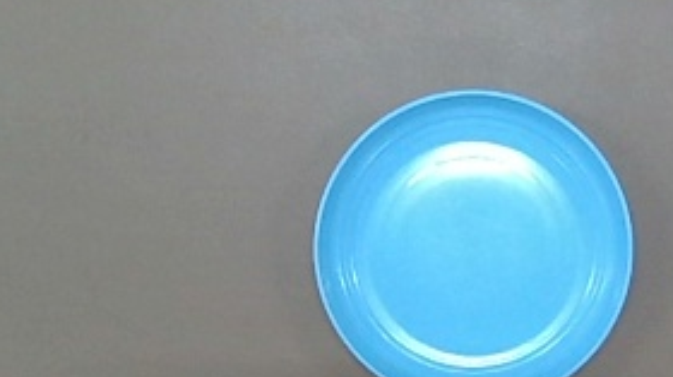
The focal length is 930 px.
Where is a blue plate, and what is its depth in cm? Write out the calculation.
Location: (474, 226)
Edges: (316, 249), (630, 249)
Apparent span = 630 - 316 = 314 px
Physical span ≈ 19.5 cm
Distance = focal length · physical span / apparent span = 930 · 19.5 / 314 = 57.8 cm
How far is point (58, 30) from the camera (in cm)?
58.2
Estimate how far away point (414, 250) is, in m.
0.59
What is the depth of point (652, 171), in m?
0.59
